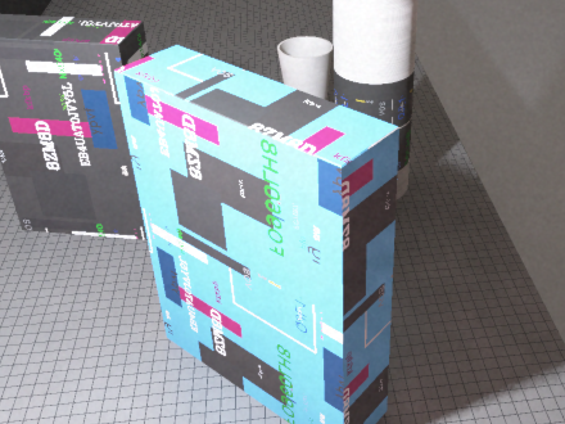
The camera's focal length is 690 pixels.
For this photo, is the cup at column 306, row 70 or the box at column 60, row 118 closer to the camera? -> the box
i need the depth for the spot at pixel column 375, row 129 -> 16.1 inches
Find the difference in distance from the camera, the spot at pixel column 401, row 326 versus the spot at pixel column 195, row 70. -> 6.1 inches
does the bottle at column 376, row 36 sit further than 60 inches away from the lens -> nope
Is the camera closer to the spot at pixel column 506, row 199 than to the spot at pixel column 414, row 31? -> nope
